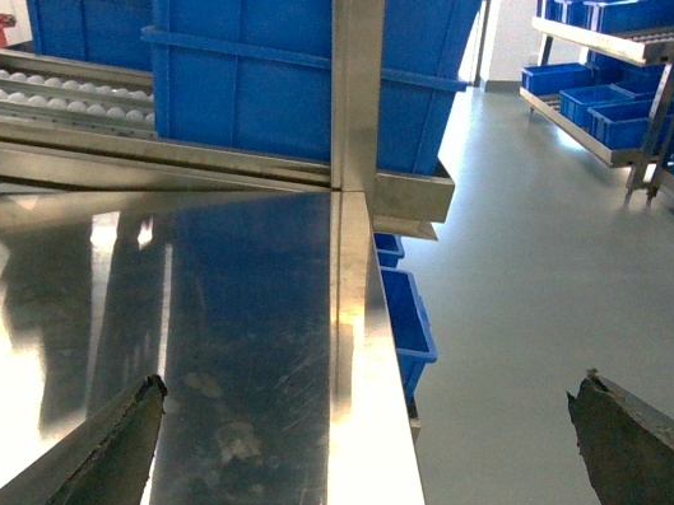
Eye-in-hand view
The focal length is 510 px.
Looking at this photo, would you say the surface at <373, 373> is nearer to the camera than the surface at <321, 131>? Yes
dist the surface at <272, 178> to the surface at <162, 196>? Around 16.6 cm
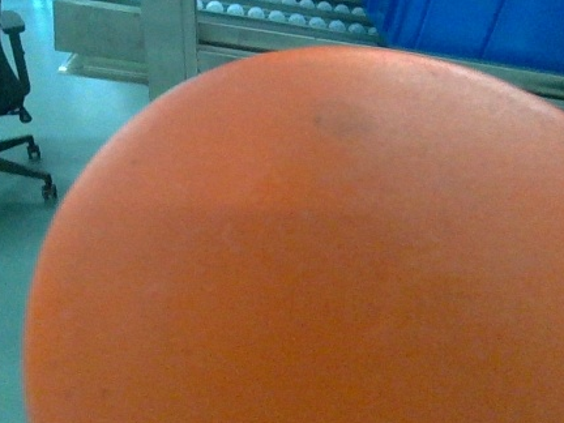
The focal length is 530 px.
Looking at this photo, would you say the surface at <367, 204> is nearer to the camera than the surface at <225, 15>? Yes
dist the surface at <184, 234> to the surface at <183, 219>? Around 0.2 cm
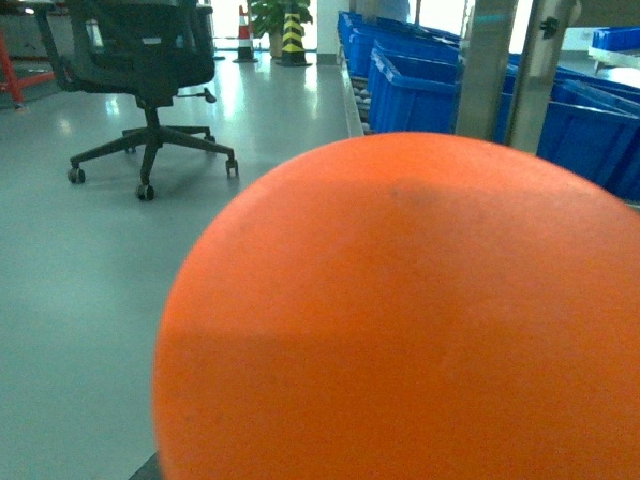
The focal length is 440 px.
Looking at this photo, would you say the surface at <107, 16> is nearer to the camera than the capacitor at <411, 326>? No
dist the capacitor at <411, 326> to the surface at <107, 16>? Around 164.2 cm
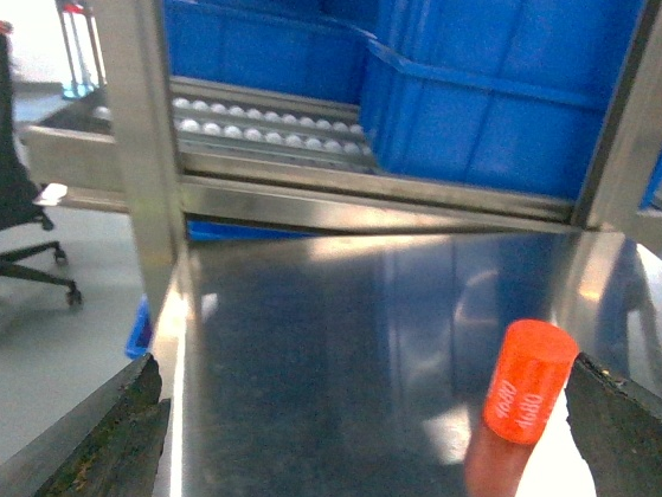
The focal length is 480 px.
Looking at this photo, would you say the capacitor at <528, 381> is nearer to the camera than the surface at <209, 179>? Yes
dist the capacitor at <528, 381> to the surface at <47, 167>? Around 60.4 cm
